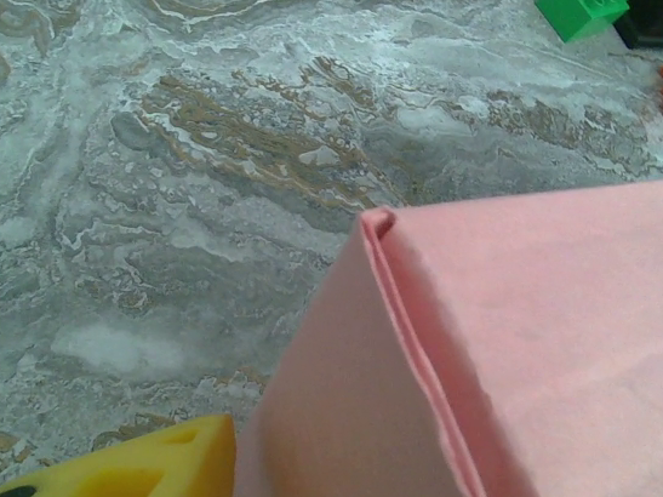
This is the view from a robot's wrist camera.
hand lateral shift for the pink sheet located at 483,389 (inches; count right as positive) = +0.7
